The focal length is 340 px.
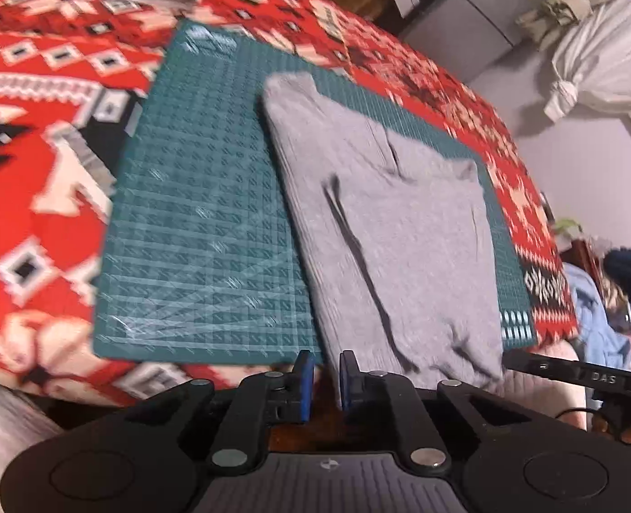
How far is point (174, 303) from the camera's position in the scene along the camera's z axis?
15.8 centimetres

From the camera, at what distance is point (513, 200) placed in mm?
487

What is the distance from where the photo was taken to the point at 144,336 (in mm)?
143

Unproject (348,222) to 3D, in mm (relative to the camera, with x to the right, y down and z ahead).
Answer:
(22, -23, 225)

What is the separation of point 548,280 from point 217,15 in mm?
595

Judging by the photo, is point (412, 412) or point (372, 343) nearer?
point (412, 412)

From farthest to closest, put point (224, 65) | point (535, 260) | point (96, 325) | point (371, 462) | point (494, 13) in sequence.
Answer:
point (494, 13) → point (535, 260) → point (224, 65) → point (96, 325) → point (371, 462)

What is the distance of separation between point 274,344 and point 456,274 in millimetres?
176

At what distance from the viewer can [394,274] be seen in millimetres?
233

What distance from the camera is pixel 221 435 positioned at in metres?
0.063

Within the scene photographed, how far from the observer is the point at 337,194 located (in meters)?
0.232

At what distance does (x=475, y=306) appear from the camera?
0.897 ft

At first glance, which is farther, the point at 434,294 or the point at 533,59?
the point at 533,59

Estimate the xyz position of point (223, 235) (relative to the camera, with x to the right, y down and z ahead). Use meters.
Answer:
(-0.052, -0.013, 0.188)

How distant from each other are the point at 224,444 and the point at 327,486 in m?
0.023

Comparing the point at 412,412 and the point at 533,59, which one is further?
the point at 533,59

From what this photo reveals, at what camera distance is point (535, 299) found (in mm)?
399

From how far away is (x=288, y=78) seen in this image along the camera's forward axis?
252mm

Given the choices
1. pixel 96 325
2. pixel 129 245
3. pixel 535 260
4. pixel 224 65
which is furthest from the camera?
pixel 535 260

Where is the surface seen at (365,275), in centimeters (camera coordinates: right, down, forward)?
(3.3, 1.3, 22.0)

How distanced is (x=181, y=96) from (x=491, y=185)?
1.414 ft

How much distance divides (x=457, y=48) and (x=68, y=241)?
1.947 metres

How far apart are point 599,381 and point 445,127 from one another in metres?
0.392
